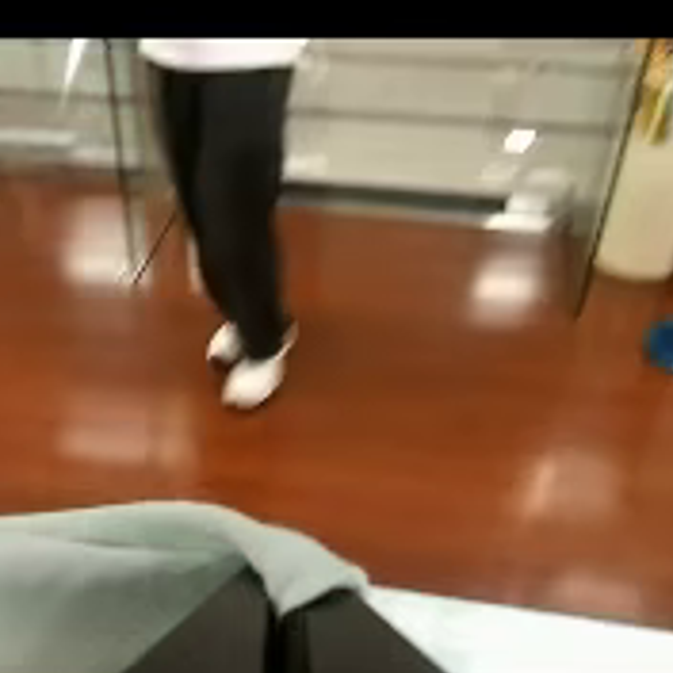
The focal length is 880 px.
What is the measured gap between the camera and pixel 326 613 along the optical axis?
0.157 m

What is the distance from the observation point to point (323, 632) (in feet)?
0.490

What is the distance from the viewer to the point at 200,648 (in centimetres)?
13.6

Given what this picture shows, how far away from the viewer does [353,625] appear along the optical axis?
15.1 centimetres

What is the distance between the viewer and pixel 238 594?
164 millimetres
